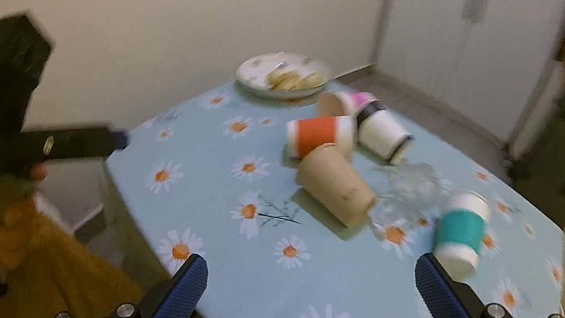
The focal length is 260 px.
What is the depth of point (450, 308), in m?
0.074
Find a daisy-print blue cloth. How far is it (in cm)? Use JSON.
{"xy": [318, 303], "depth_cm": 25.4}
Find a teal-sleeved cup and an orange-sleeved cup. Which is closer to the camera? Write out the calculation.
Teal-sleeved cup: at (461, 226), depth: about 26.8 cm
Orange-sleeved cup: at (306, 134), depth: about 35.5 cm
Depths: 26.8 < 35.5
Closer: teal-sleeved cup
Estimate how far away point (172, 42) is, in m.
0.592
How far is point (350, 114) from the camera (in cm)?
39.5
